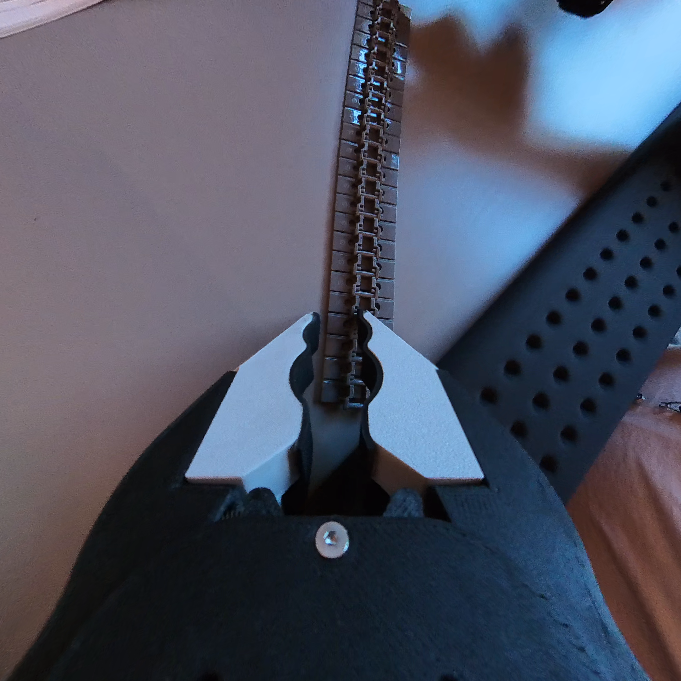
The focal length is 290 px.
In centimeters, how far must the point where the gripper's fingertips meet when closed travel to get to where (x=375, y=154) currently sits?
10.7

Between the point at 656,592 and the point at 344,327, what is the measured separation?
0.250 meters

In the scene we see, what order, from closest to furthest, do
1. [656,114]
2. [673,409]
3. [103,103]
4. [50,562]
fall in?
[50,562] < [103,103] < [673,409] < [656,114]

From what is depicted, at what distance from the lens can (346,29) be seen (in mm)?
191

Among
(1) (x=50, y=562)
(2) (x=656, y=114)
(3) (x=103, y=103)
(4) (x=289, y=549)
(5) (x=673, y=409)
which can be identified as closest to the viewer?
(4) (x=289, y=549)

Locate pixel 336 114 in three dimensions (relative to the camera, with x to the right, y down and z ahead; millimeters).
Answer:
(-3, -142, 179)

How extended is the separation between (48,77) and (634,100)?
41.6 cm

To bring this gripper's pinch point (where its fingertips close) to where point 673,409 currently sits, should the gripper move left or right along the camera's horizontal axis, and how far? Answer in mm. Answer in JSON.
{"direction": "right", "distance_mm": 234}

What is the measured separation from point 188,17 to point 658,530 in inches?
16.72

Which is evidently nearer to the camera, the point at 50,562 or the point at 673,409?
the point at 50,562

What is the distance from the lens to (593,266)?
17.7 centimetres

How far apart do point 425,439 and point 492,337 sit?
4.28 inches

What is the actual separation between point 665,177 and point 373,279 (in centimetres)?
23.2

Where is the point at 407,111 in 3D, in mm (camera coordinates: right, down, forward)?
(45, -153, 191)

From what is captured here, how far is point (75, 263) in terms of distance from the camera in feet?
0.445

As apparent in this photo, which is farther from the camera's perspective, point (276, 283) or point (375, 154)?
point (375, 154)

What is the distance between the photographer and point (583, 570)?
1.95 inches

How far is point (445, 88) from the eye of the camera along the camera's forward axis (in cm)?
20.1

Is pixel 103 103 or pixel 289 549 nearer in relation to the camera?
pixel 289 549

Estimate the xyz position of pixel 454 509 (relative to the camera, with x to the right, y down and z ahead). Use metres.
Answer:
(0.023, 0.034, 0.058)

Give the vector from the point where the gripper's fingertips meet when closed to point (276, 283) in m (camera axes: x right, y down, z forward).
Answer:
(-0.034, -0.016, 0.002)

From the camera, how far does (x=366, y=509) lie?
12.8cm

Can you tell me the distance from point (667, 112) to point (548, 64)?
0.407 ft

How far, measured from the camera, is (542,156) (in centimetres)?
21.1

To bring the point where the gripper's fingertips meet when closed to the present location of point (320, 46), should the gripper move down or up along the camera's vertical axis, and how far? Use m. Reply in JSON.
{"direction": "up", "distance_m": 0.176}

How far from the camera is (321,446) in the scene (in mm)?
146

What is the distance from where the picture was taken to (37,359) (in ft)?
0.415
